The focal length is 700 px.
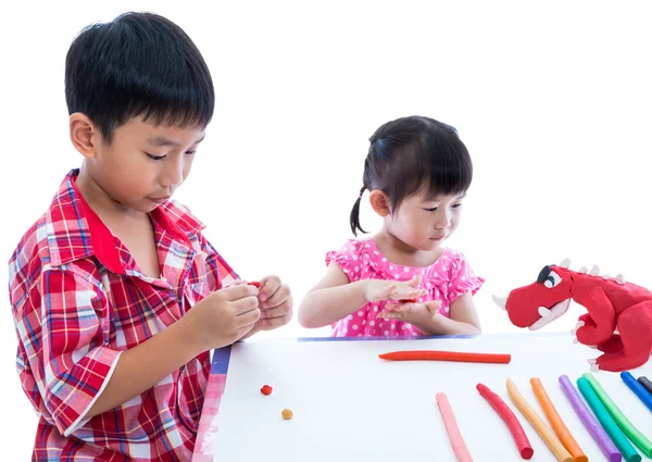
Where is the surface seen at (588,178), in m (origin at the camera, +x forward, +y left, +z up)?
(1.98, -0.74, 0.15)

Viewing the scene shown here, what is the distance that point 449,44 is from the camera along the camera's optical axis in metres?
1.83

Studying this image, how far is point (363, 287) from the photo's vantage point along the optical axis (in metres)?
1.04

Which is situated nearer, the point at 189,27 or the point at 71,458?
the point at 71,458

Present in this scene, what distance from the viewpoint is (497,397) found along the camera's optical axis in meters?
0.78

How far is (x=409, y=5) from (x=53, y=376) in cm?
138

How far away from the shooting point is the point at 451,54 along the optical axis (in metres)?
1.84

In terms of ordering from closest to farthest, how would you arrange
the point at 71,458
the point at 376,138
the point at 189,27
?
the point at 71,458 → the point at 376,138 → the point at 189,27

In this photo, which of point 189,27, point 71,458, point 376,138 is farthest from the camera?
point 189,27

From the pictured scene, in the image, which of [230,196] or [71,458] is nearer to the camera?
[71,458]

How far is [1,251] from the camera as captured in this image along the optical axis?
1685mm

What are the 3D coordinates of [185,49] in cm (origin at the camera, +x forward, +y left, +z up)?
(82, 16, 21)

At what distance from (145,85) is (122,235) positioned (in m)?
0.20

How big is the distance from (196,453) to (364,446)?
0.17 m

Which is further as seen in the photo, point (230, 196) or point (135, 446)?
point (230, 196)

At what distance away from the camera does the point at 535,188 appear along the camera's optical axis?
196 cm

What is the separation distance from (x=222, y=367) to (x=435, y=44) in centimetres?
123

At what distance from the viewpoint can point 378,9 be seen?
1.79 m

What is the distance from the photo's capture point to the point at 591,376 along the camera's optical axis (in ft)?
2.74

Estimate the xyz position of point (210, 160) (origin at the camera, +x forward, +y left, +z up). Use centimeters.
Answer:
(189, 31, 19)

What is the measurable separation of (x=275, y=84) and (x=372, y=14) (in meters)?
0.31

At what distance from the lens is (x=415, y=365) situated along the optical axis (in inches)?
34.7

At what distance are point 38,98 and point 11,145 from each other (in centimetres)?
13
